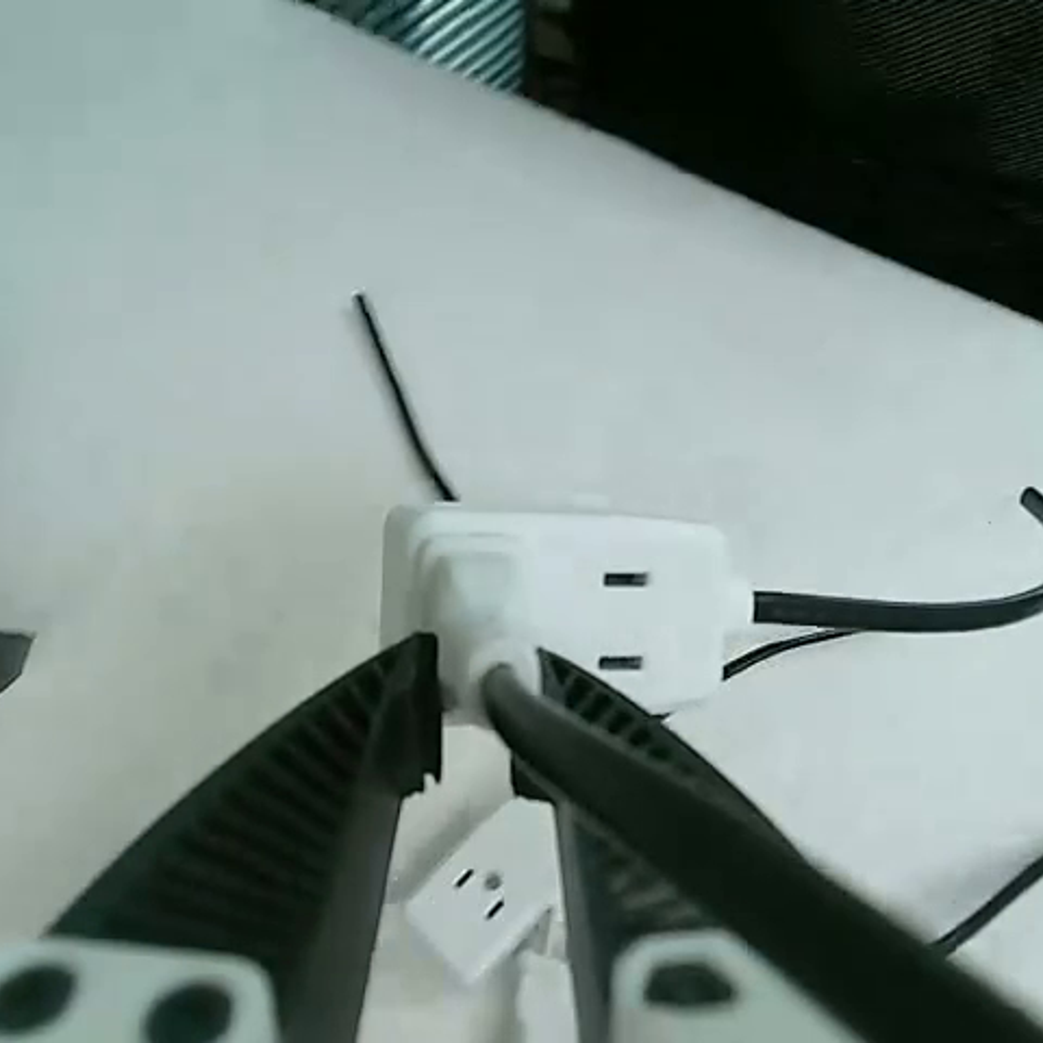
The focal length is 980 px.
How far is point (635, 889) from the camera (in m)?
0.084
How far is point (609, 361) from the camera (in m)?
0.388
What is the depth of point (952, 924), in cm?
28.2
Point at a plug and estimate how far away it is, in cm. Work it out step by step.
Location: (487, 896)
Endpoints: (457, 847), (534, 924)
Span in the image = sqrt((534 - 457)**2 + (924 - 847)**2) = 109 px
Physical span ~ 2.9 cm
Depth = focal length * physical span / span in the image = 980 * 2.9 / 109 = 26.1 cm
